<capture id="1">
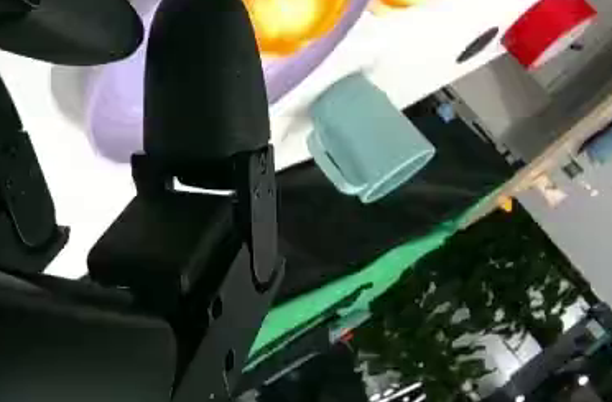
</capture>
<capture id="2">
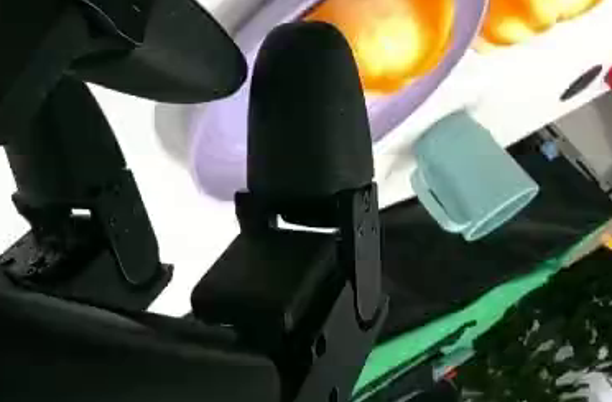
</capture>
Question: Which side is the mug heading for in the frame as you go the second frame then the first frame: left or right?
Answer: Left.

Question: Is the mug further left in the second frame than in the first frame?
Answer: No.

